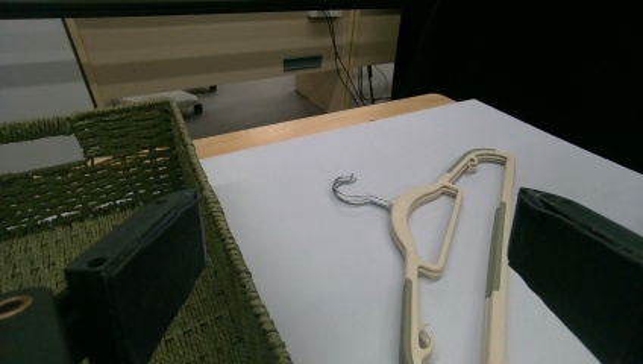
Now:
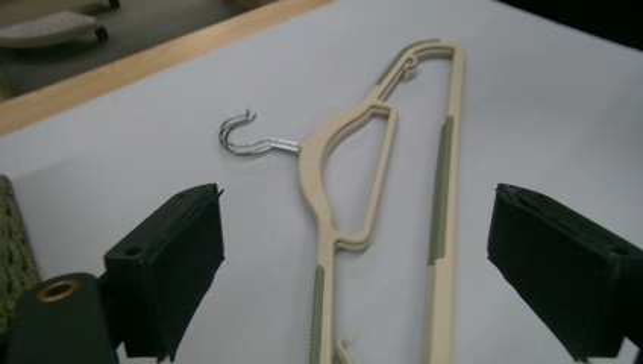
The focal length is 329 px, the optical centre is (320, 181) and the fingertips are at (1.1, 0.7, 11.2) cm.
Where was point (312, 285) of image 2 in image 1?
[400, 294]
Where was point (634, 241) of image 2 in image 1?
out of view
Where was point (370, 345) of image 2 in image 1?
[443, 340]
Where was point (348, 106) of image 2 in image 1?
[425, 184]
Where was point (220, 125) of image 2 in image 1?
[334, 179]
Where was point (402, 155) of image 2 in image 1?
[466, 223]
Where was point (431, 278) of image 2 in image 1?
[488, 304]
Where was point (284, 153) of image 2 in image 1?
[378, 207]
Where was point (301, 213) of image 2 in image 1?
[391, 248]
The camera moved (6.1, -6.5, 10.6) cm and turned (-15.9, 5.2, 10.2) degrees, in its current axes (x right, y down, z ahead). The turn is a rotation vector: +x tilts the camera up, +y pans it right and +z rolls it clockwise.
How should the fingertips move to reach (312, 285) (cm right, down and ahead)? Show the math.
Same point in image 1: (400, 294)
Lens distortion: small
Without the rotation = (400, 294) rotated by (15.9, -5.2, -10.2) degrees = (376, 186)
Shift in y = 186 − 285 = -99 px
Pixels from centre = 186 − 181 = 5 px
Depth = (focal length × move down − pixels from centre × move ahead) ÷ shift = (329 × (-6.5) − 5 × 10.6) ÷ (-99) = (-2138.5 − 53) ÷ (-99) = -2191.5 ÷ (-99) = 22.1 cm
Right of the camera = (x − centre x) × depth ÷ focal length = (312 − 320) × 22.1 ÷ 329 = -0.5 cm
Down from the camera = (y − centre y) × depth ÷ focal length = (285 − 181) × 22.1 ÷ 329 = 7.0 cm
From the fingertips = (right, down, depth) − fingertips = (-0.5, 7.0, 22.1) − (1.1, 0.7, 11.2) = (-1.6, 6.3, 10.9) cm
Would the fingertips close on that exact spot? no
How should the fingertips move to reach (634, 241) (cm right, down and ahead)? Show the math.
Same point in image 1: out of view, so can't triangulate
Estimated depth ≈ 23.7 cm
Right of the camera ≈ 22.8 cm
Down from the camera ≈ 4.4 cm
From the fingertips = (right, down, depth) − fingertips = (22.8, 4.4, 23.7) − (1.1, 0.7, 11.2) = (21.7, 3.7, 12.5) cm
Would the fingertips close on that exact spot? no
